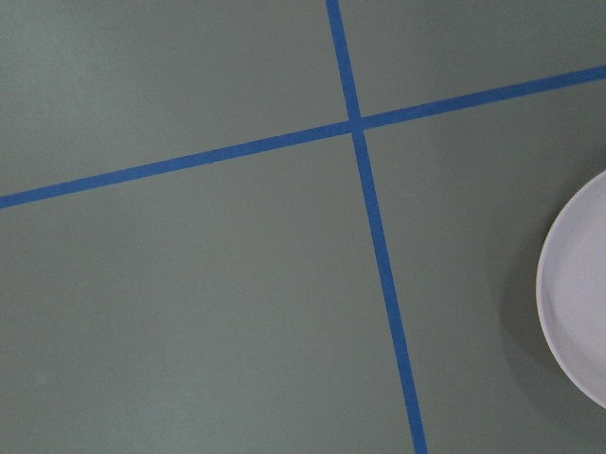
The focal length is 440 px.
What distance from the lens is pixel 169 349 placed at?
1.210 ft

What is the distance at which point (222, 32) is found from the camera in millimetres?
361

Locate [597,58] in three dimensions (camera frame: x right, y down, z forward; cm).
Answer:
(22.7, -13.2, 33.7)

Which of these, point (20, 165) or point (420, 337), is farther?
point (20, 165)

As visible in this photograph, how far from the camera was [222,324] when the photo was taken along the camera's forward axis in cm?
36.5

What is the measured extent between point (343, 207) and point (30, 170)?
0.27m

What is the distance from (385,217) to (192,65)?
7.95 inches

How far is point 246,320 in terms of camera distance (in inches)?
14.28

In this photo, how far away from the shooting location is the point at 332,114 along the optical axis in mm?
355

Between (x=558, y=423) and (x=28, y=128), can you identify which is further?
(x=28, y=128)

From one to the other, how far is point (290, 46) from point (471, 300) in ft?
0.82

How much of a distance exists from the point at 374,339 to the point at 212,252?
15.0 centimetres

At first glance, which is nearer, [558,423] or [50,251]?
[558,423]

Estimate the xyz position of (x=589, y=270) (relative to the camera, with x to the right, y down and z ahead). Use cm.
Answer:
(21.8, 3.1, 33.3)

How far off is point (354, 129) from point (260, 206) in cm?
9.8

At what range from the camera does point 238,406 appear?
365mm

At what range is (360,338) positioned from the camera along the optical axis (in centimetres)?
35.5

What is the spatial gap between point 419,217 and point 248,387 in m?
0.20

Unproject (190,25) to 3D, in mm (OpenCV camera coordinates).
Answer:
(-93, -169, 363)

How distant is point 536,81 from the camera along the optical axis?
341mm

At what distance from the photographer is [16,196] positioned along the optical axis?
0.38 meters
